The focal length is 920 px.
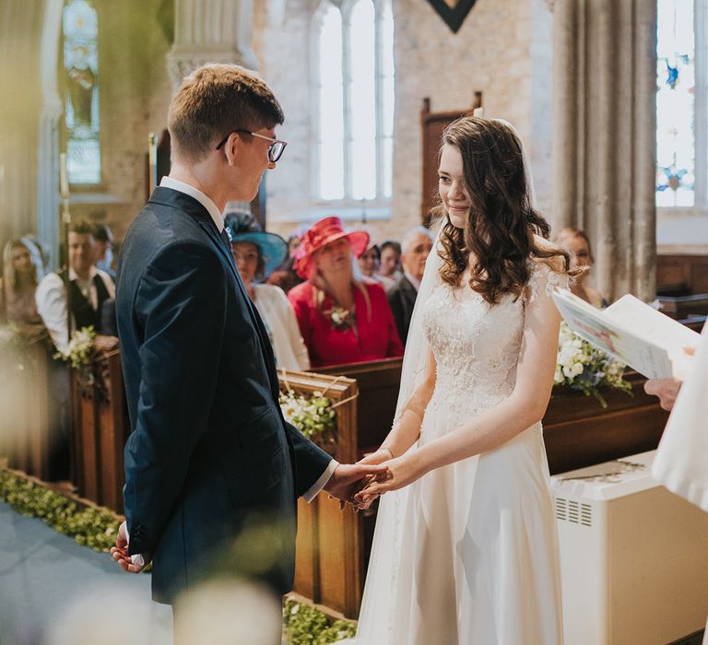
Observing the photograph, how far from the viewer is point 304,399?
3.91m

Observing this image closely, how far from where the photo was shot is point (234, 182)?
6.47ft

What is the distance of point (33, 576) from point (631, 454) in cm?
289

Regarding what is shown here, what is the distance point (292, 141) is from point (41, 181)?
8104 millimetres

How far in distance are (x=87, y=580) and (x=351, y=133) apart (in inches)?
470

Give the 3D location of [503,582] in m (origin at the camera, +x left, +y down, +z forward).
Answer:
(-0.37, 0.65, 2.29)

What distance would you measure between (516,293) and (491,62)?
11.2 metres

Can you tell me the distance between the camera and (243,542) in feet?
6.23

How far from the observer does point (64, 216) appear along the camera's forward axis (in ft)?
19.8

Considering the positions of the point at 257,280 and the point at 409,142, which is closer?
the point at 257,280

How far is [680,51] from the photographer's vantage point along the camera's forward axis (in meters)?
12.3

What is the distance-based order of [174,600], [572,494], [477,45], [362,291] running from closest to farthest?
[174,600] → [572,494] → [362,291] → [477,45]

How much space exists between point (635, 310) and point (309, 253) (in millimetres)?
2990

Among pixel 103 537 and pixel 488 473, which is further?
pixel 103 537

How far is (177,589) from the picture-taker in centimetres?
189

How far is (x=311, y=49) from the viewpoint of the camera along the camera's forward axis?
15.5 meters

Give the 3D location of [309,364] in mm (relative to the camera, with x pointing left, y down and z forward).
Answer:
(236, 222, 4859)

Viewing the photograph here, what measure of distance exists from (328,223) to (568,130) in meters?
2.81

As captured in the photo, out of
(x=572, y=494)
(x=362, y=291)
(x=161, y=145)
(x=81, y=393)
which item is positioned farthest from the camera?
(x=161, y=145)

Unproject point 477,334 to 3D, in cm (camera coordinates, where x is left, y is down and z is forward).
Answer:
(-32, 3, 235)

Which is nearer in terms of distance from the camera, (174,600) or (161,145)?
(174,600)

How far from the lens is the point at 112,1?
859 centimetres

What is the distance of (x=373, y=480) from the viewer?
2.35 m
